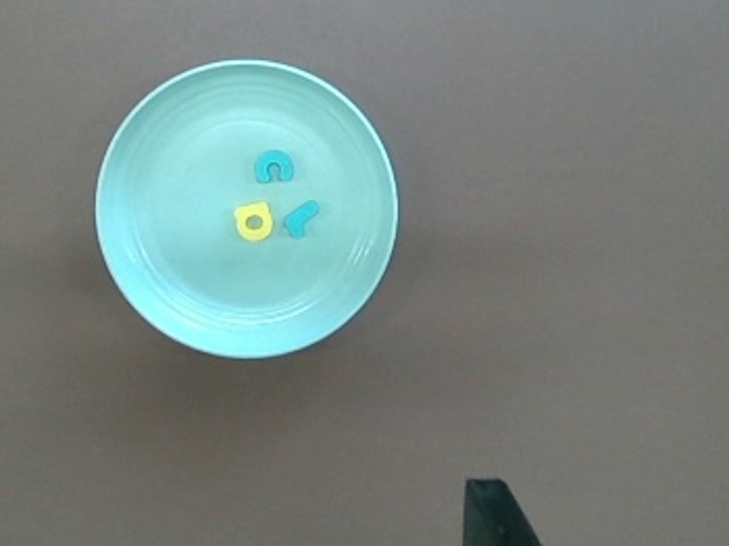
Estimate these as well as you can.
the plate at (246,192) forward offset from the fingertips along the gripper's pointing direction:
38.9 centimeters
